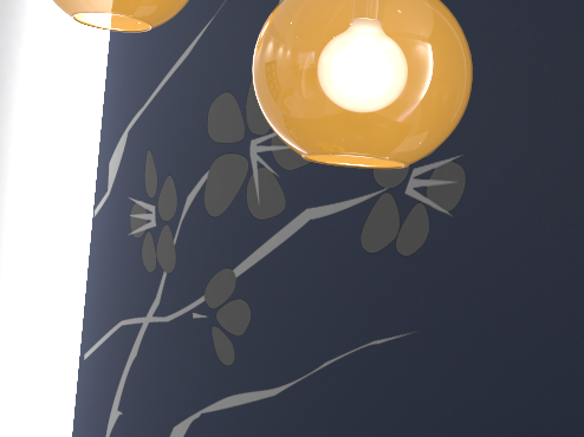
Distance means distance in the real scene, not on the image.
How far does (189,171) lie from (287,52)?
324 cm

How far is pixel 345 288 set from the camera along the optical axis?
154 inches

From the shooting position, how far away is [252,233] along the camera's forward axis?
14.4 ft

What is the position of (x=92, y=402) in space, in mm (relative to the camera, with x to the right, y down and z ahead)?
(-973, 902, 5232)

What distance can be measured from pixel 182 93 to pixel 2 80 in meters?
1.10

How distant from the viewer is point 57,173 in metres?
5.62

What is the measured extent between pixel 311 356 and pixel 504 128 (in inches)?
47.5

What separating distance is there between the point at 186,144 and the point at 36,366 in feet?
5.17

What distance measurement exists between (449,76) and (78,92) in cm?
435

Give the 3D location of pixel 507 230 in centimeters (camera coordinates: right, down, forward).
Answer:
(70, 4, 335)

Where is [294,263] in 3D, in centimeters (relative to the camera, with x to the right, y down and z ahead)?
(1, 18, 416)

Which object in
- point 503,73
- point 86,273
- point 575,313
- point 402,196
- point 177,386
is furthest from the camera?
point 86,273

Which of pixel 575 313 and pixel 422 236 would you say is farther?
pixel 422 236

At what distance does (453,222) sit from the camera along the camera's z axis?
11.6 ft

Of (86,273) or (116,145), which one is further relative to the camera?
(86,273)

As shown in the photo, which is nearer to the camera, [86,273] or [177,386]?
[177,386]

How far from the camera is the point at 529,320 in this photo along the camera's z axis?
3.25m

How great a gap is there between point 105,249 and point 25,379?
0.85 meters

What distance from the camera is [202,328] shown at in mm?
4588

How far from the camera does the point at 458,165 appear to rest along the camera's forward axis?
11.6ft

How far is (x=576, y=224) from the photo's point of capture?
315 centimetres

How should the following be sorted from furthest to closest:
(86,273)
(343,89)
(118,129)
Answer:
(86,273)
(118,129)
(343,89)

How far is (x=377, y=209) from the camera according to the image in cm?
383
